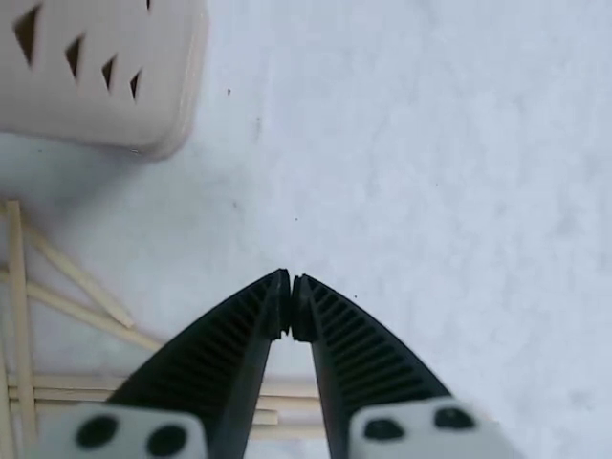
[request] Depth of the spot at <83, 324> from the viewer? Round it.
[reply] approximately 0.19 m
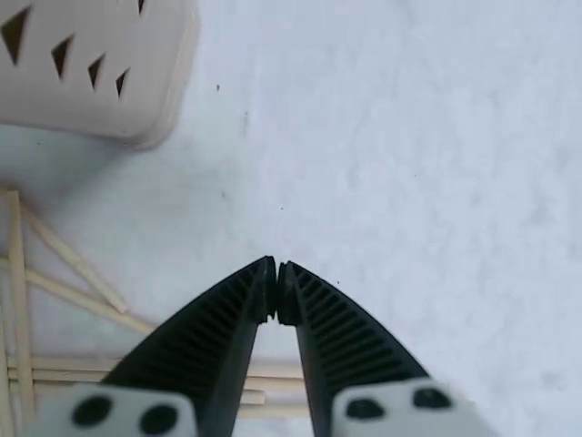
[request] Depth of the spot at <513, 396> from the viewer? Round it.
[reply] approximately 0.18 m
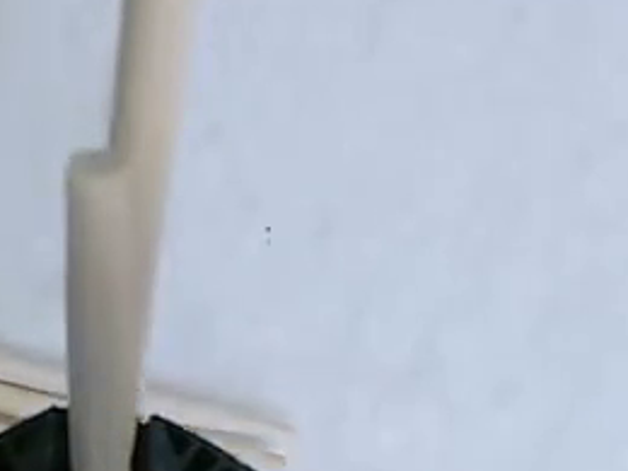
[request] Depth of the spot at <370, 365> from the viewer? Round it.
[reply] approximately 0.23 m
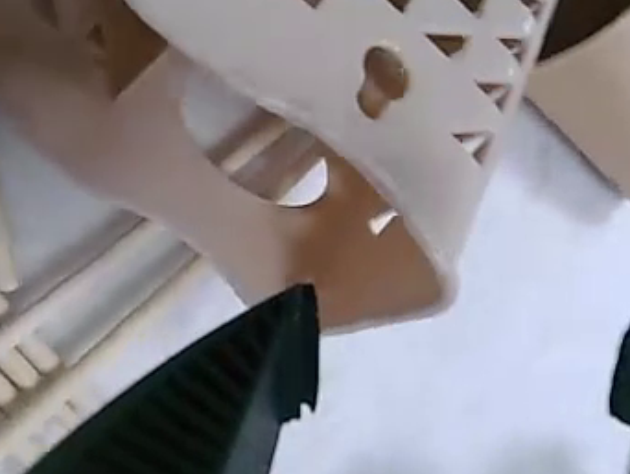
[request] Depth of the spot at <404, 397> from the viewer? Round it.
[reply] approximately 0.25 m
